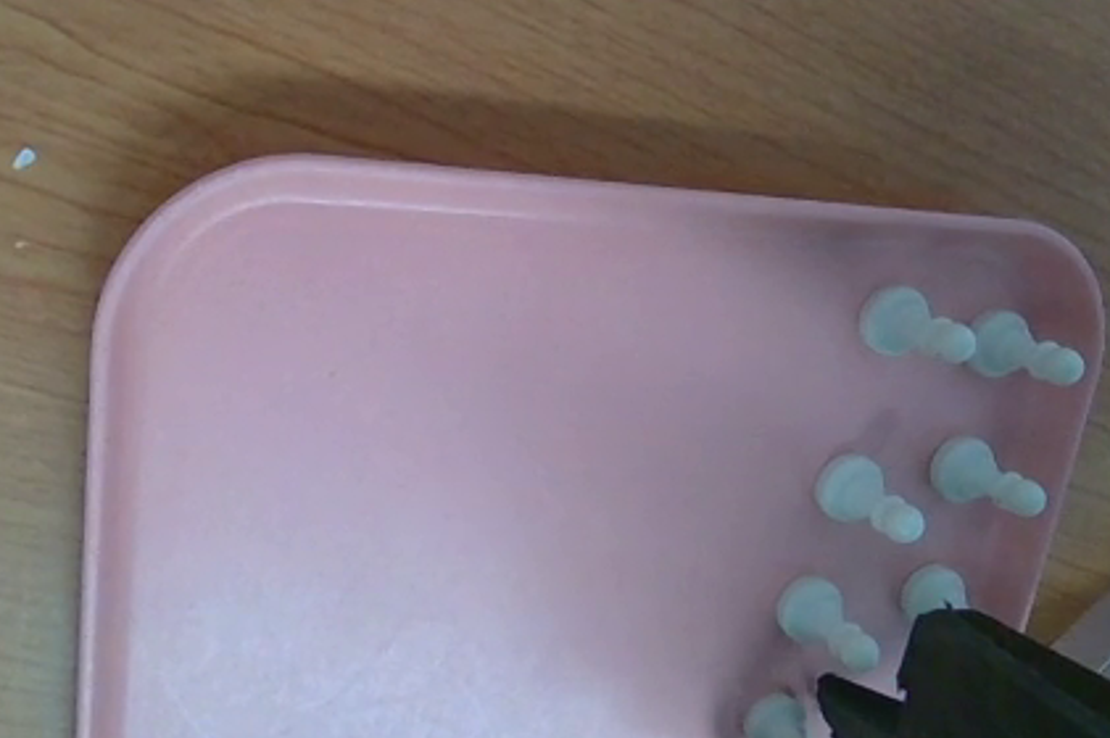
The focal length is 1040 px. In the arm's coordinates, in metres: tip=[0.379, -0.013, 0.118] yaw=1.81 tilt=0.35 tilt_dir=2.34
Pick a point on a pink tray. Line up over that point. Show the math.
Pink tray: pixel (460, 454)
Spot straight below the gripper: (256, 355)
Offset right in the picture ~ 0.039 m
Offset up in the picture ~ -0.024 m
Picture right, in the arm's axes = (cos(yaw), sin(yaw)) = (cos(1.81), sin(1.81)) = (-0.237, 0.972)
Picture up, in the arm's axes = (-sin(yaw), cos(yaw)) = (-0.972, -0.237)
Move = offset right * picture right + offset up * picture up = 0.039 * (-0.237, 0.972) + (-0.024) * (-0.972, -0.237) = (0.014, 0.044) m
New position = tip + move = (0.379, -0.013) + (0.014, 0.044) = (0.393, 0.031) m
Distance to move = sqrt(0.014**2 + 0.044**2) = 0.046 m
Lined up before moving (within 0.02 m)? 0.046 >= 0.02, so no
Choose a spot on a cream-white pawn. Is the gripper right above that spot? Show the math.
Cream-white pawn: pixel (776, 726)
Spot straight below the gripper: (256, 355)
Offset right in the picture ~ 0.117 m
Offset up in the picture ~ -0.102 m
Picture right, in the arm's axes = (cos(yaw), sin(yaw)) = (cos(1.81), sin(1.81)) = (-0.237, 0.972)
Picture up, in the arm's axes = (-sin(yaw), cos(yaw)) = (-0.972, -0.237)
Move = offset right * picture right + offset up * picture up = 0.117 * (-0.237, 0.972) + (-0.102) * (-0.972, -0.237) = (0.071, 0.138) m
New position = tip + move = (0.379, -0.013) + (0.071, 0.138) = (0.450, 0.125) m
Distance to move = sqrt(0.071**2 + 0.138**2) = 0.155 m
Lined up (within 0.02 m)? 0.155 >= 0.02, so no
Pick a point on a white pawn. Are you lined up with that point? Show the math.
White pawn: pixel (963, 467)
Spot straight below the gripper: (256, 355)
Offset right in the picture ~ 0.161 m
Offset up in the picture ~ -0.040 m
Picture right, in the arm's axes = (cos(yaw), sin(yaw)) = (cos(1.81), sin(1.81)) = (-0.237, 0.972)
Picture up, in the arm's axes = (-sin(yaw), cos(yaw)) = (-0.972, -0.237)
Move = offset right * picture right + offset up * picture up = 0.161 * (-0.237, 0.972) + (-0.040) * (-0.972, -0.237) = (0.001, 0.166) m
New position = tip + move = (0.379, -0.013) + (0.001, 0.166) = (0.380, 0.153) m
Distance to move = sqrt(0.001**2 + 0.166**2) = 0.166 m
Lined up (within 0.02 m)? 0.166 >= 0.02, so no
